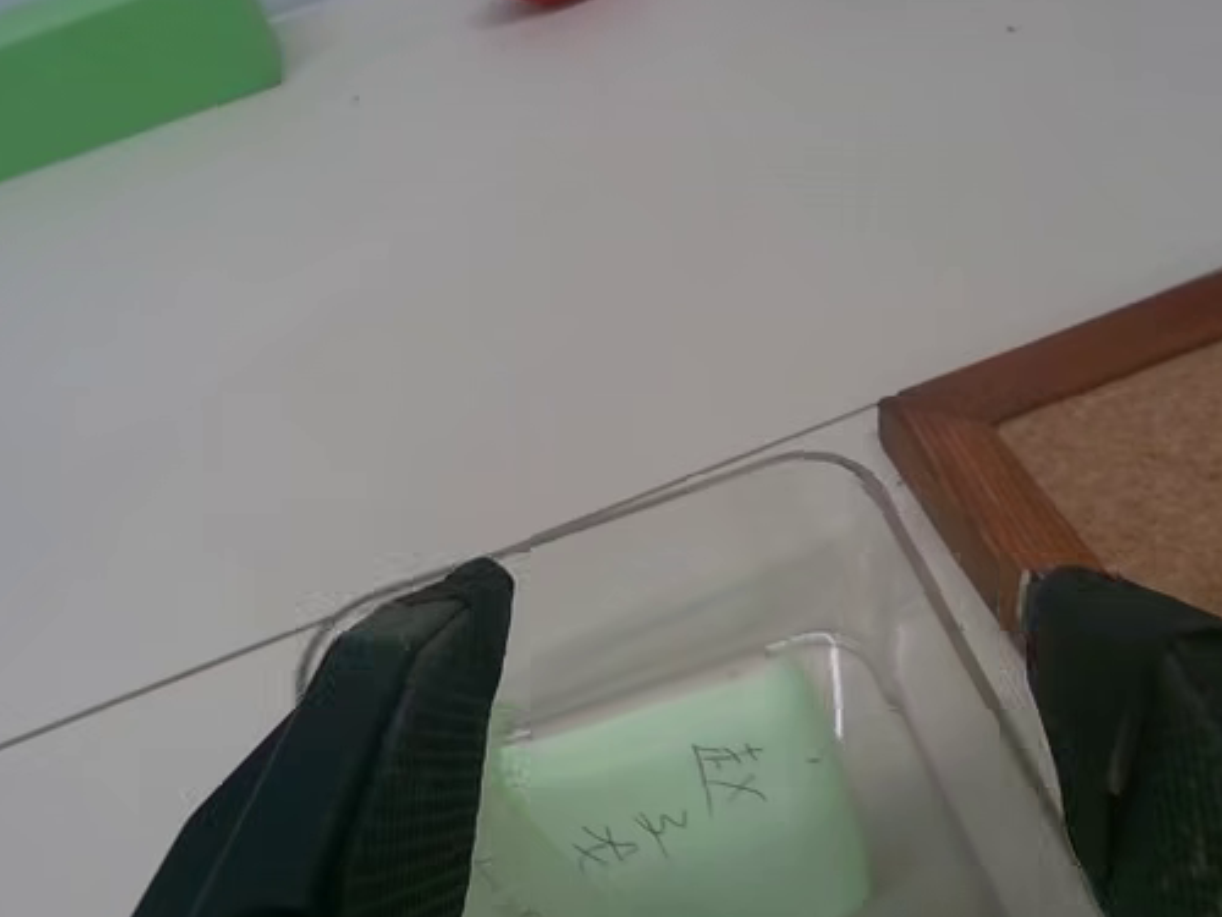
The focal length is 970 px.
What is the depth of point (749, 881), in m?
0.154
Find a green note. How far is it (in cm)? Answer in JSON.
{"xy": [700, 800], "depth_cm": 15.8}
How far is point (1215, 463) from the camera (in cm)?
19.8
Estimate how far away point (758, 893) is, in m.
0.154
